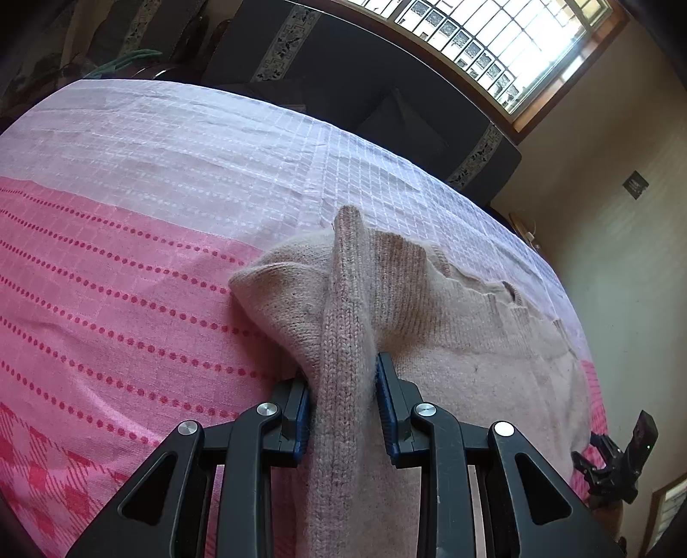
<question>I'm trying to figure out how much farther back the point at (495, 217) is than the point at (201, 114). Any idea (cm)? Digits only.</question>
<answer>101.0</answer>
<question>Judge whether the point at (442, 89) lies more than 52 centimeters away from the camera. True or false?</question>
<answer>True.</answer>
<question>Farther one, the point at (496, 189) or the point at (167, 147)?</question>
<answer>point at (496, 189)</answer>
